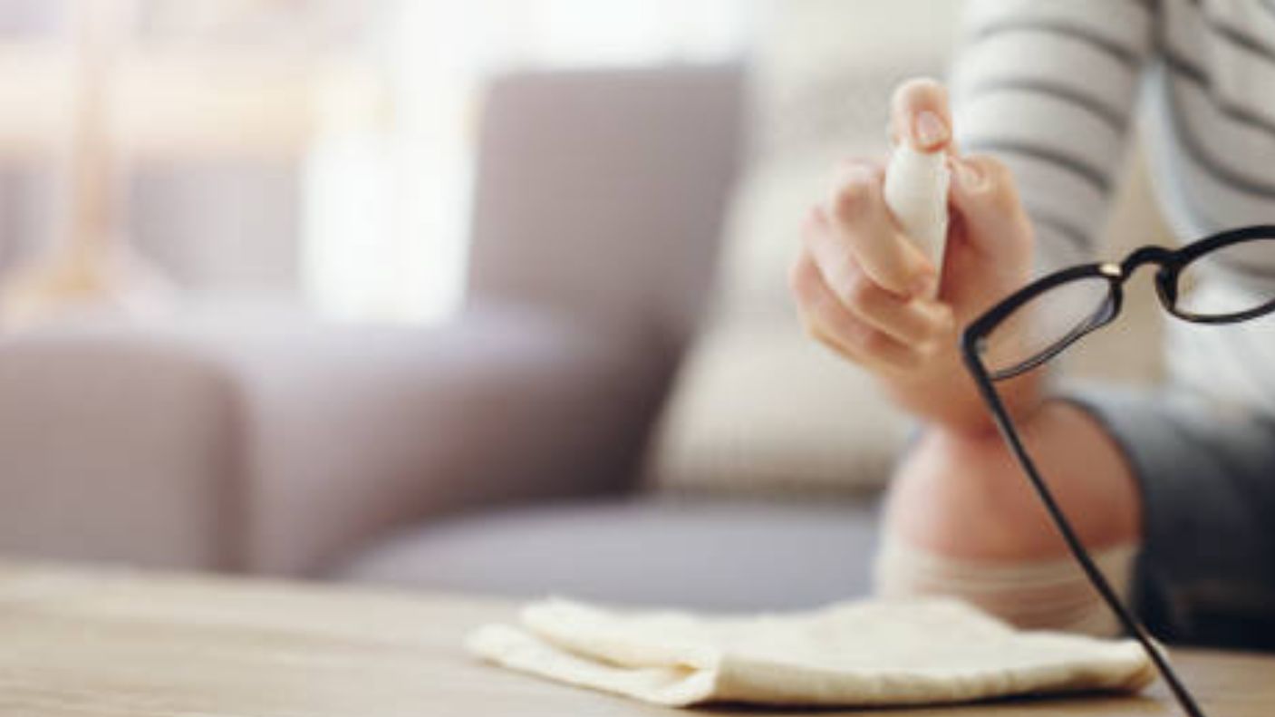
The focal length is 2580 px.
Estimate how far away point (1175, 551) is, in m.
1.011
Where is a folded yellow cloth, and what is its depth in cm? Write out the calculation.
Location: (809, 653)
Endpoints: (467, 643), (1152, 667)
Apparent size = √((1152 − 467)² + (667 − 643)²) = 685 px
Actual size ≈ 20.5 cm
Distance from the camera = focal length × actual size / apparent size = 2580 × 20.5 / 685 = 77.2 cm
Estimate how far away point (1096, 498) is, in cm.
97.8
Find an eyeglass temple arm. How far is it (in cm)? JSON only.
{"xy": [1093, 569], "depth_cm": 69.4}
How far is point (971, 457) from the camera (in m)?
0.966
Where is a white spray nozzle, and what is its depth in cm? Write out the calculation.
Location: (919, 198)
Endpoints: (907, 142), (937, 275)
Apparent size = √((937 − 907)² + (275 − 142)²) = 136 px
Actual size ≈ 3.9 cm
Distance from the camera = focal length × actual size / apparent size = 2580 × 3.9 / 136 = 74.0 cm
